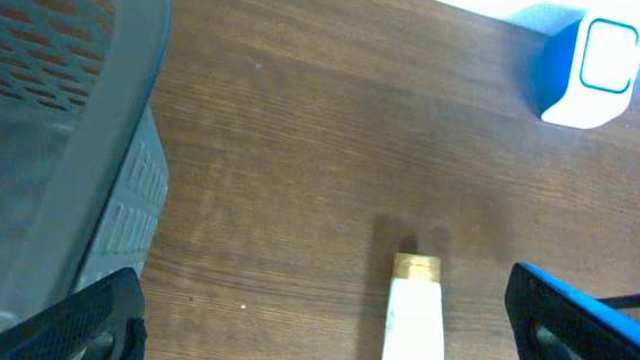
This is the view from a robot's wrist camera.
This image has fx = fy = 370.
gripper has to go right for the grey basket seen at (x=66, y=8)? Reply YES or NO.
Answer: NO
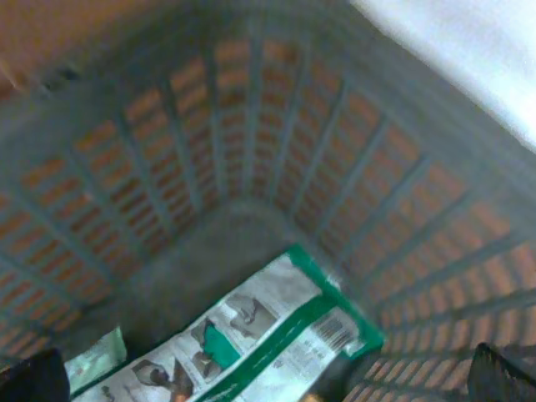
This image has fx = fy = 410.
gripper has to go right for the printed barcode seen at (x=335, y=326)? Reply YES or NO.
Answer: YES
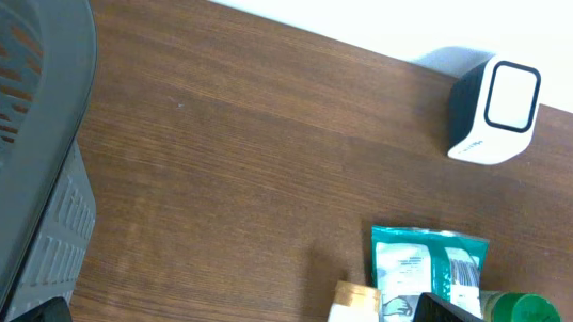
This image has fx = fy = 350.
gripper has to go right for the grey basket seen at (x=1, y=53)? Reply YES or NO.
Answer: NO
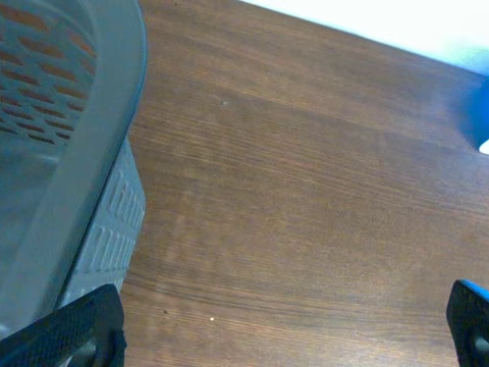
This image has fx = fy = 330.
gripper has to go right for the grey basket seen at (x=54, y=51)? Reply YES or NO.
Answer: NO
